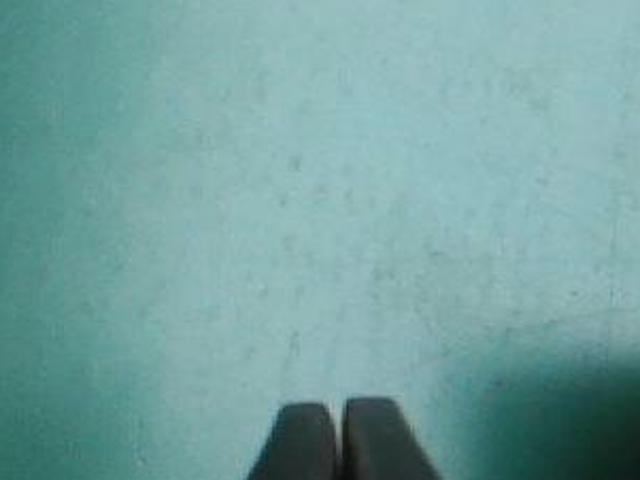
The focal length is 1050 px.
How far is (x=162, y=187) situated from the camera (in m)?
0.259

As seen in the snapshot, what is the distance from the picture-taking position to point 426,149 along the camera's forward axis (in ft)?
0.923

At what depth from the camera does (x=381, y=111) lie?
279 mm

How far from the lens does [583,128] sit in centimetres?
29.7

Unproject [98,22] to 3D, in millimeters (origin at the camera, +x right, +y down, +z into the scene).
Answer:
(-55, -54, 260)

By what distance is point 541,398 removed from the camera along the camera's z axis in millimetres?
280

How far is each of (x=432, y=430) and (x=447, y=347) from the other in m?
0.022

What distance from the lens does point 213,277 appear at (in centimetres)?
26.0

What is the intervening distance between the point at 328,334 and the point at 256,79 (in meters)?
0.068

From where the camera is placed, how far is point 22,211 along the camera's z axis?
0.814ft

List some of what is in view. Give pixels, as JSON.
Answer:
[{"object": "point", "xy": [337, 421]}]

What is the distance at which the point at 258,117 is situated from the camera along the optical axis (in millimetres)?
269

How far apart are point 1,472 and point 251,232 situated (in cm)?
8.0

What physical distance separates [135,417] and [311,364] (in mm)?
45

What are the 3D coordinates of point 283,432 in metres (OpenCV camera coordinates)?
(-0.004, 0.020, 0.108)
